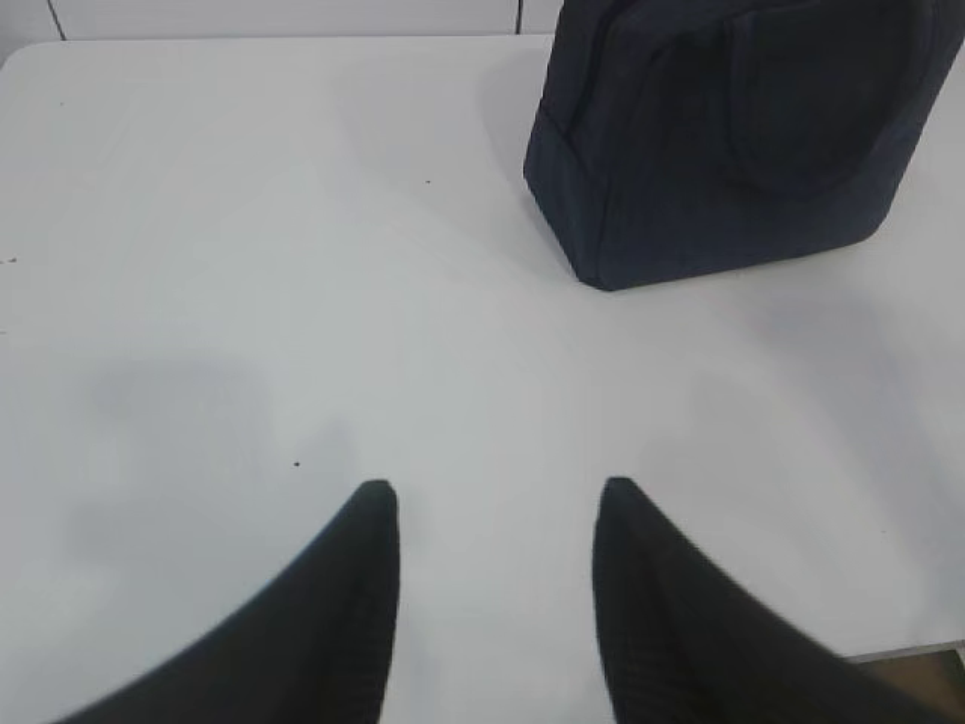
fingertips—the lunch bag at (732,134) distance? Give it in inches.
Answer: 11.8 in from the fingertips.
